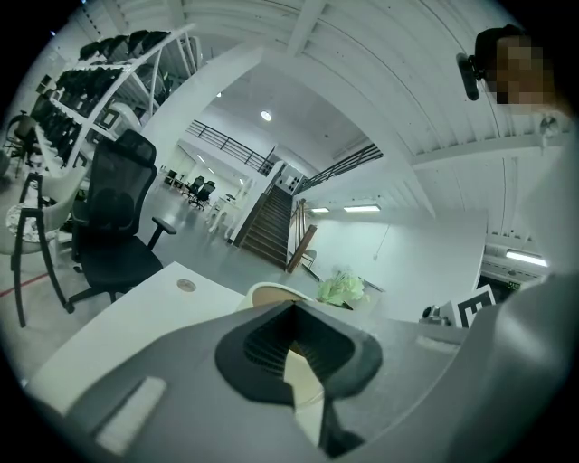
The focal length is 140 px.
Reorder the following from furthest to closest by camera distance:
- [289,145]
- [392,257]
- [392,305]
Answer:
[289,145] > [392,257] > [392,305]

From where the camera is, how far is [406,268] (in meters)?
1.913

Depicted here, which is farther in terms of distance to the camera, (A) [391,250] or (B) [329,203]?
(B) [329,203]

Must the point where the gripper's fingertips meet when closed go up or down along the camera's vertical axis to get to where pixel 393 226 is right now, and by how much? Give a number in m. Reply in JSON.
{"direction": "up", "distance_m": 0.203}

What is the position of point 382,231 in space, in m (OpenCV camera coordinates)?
(1.985, -0.036, 2.673)

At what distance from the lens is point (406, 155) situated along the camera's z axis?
1.341 m

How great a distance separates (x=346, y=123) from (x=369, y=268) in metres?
4.158

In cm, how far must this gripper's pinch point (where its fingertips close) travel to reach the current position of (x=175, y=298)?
33.8

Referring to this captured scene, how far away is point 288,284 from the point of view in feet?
7.657

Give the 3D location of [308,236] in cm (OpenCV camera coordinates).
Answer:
(37.0, 6.5, 301.5)

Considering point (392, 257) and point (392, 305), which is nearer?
point (392, 305)

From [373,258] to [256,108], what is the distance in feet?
19.699

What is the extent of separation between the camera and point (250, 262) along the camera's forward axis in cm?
231.8

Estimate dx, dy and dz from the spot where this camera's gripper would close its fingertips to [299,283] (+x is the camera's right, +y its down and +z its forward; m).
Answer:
(0.165, 0.969, 2.585)

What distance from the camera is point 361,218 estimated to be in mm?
3349

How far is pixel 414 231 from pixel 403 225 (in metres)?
0.288

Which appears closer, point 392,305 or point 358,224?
point 392,305

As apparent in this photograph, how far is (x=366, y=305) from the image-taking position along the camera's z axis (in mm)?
1981

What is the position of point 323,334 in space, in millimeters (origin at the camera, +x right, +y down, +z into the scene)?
(19, 60, 70)

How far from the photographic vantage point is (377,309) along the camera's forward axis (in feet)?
6.474

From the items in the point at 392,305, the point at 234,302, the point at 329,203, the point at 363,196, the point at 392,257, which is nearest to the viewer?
the point at 234,302

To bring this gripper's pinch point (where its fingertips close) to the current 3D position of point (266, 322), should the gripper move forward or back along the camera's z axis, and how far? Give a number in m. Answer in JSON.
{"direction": "back", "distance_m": 0.039}

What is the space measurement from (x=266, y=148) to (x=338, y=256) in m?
5.074

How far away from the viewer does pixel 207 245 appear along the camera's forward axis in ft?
6.403

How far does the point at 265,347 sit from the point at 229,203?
9.386 feet

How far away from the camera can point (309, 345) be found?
80 millimetres

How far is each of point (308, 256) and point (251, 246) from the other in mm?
1858
